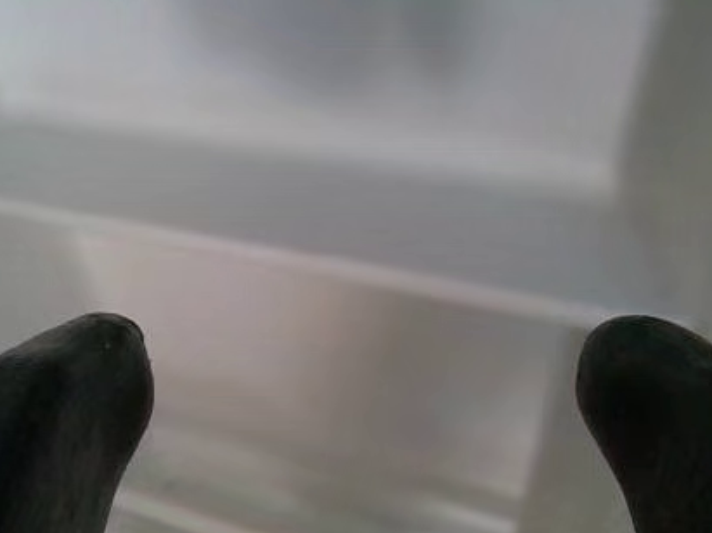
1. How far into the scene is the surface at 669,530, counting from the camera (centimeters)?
8.0 centimeters.
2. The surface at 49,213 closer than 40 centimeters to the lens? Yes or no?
Yes.
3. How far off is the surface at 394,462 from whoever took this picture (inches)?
17.2 inches.
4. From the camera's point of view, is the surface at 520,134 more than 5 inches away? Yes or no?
Yes.
